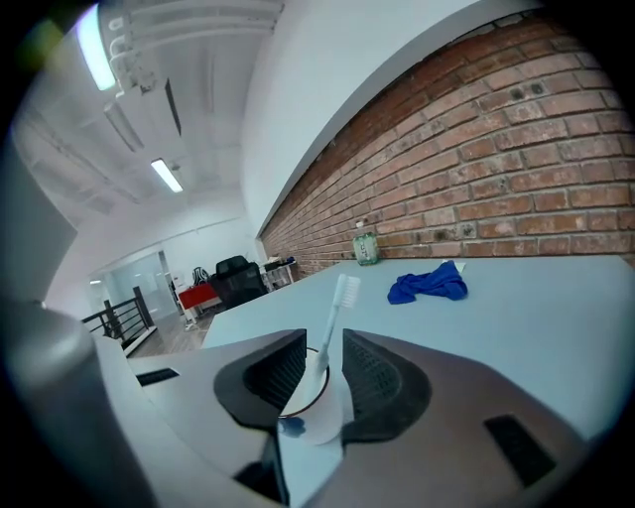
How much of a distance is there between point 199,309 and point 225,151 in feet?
12.042

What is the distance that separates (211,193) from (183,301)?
2722 mm

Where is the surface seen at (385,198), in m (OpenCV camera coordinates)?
(0.292, -0.244, 0.614)

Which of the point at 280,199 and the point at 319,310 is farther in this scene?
the point at 280,199

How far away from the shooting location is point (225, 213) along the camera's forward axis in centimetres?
346.3

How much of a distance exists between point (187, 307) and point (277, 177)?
3300 mm

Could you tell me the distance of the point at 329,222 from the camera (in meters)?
1.032

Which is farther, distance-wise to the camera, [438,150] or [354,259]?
[354,259]

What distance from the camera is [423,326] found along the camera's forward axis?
22.5 centimetres

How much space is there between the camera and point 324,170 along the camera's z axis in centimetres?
89.4

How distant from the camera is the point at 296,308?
1.584ft

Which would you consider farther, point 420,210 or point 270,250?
point 270,250

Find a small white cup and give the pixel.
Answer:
[319, 427]

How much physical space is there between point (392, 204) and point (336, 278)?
0.407 m

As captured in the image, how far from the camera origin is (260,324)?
0.426 metres

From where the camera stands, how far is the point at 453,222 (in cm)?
40.4

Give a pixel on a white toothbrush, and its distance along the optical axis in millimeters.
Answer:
(333, 316), 119 millimeters

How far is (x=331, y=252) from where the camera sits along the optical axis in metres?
1.130

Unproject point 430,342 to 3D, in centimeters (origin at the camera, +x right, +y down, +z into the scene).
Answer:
(17.6, 14.2, 18.6)
